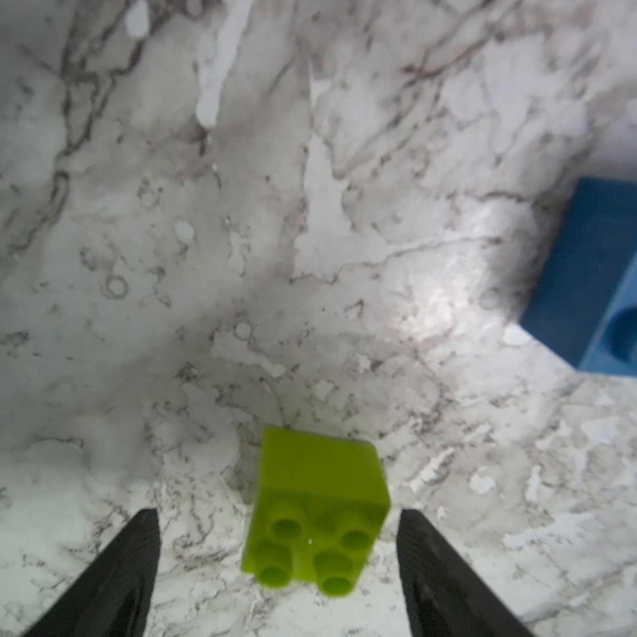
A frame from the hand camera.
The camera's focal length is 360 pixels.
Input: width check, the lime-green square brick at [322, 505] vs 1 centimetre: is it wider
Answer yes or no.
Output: Yes
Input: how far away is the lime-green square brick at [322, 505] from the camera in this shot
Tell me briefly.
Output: I'd estimate 8.1 centimetres.
